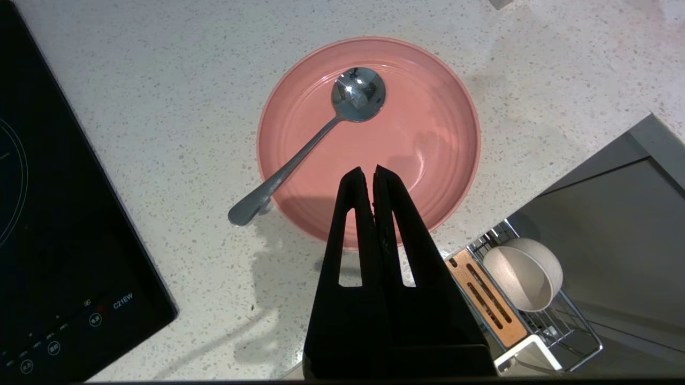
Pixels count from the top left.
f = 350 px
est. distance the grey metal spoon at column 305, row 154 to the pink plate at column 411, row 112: 11cm.
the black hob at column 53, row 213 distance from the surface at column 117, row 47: 20cm.
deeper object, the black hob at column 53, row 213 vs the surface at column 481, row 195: The black hob at column 53, row 213.
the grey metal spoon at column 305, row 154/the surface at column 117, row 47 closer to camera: The grey metal spoon at column 305, row 154.
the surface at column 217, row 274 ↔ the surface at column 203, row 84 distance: 20cm.
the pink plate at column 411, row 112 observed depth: 33cm.
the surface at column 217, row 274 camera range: 33cm.
